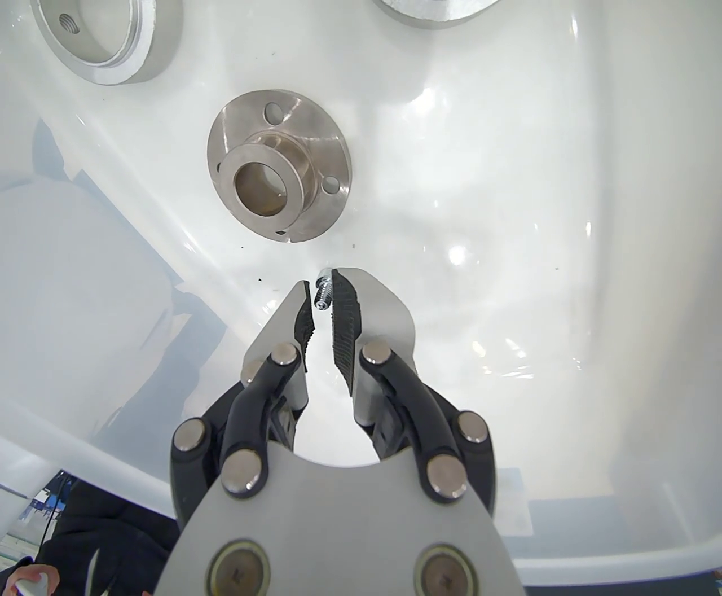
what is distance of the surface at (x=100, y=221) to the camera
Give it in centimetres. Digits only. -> 14.1
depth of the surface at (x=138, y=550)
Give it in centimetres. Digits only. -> 54.2
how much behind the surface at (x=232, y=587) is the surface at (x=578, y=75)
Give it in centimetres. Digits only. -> 3.3
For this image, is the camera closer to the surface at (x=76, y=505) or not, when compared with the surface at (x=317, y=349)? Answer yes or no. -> no
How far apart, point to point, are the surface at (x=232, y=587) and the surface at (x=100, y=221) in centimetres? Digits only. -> 17.2
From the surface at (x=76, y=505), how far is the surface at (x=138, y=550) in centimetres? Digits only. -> 19.0
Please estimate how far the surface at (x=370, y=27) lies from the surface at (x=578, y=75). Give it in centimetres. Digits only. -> 6.6
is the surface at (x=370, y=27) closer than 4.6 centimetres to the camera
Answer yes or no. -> no
